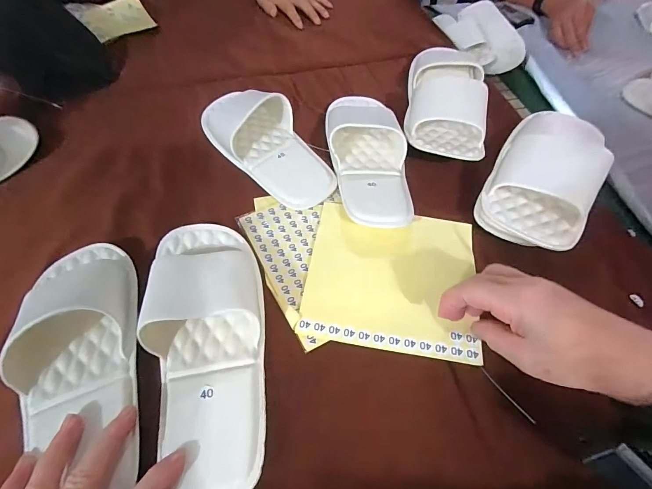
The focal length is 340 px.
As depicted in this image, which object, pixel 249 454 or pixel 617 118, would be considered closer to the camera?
pixel 249 454

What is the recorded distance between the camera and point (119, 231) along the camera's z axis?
1.202 feet

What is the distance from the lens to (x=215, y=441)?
25.1 cm

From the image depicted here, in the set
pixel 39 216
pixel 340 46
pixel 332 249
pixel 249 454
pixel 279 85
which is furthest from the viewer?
pixel 340 46

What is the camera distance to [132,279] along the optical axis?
0.327 m

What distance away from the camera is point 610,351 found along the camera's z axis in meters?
0.210

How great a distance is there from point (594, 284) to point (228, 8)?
74.0cm

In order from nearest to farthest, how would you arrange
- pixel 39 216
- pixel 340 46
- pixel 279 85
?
1. pixel 39 216
2. pixel 279 85
3. pixel 340 46

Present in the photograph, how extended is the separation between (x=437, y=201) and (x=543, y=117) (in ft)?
0.662

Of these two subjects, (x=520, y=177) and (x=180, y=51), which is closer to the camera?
(x=520, y=177)

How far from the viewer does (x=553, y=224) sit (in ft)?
1.147

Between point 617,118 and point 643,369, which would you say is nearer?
point 643,369

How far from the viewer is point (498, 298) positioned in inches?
9.58

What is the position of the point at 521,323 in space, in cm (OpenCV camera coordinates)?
(13.5, 5.5, 23.4)

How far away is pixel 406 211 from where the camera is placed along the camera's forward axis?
365 millimetres

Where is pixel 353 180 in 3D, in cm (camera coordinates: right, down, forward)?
(3.2, -7.6, 40.2)

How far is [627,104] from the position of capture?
67.7cm

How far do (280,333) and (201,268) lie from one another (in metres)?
0.092

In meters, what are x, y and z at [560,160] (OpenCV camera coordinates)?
(0.256, -0.092, 0.370)

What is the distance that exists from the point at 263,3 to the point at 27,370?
0.680 m

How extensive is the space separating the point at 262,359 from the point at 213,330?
0.168 ft

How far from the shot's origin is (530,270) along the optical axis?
14.04 inches

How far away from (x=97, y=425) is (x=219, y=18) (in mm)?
670
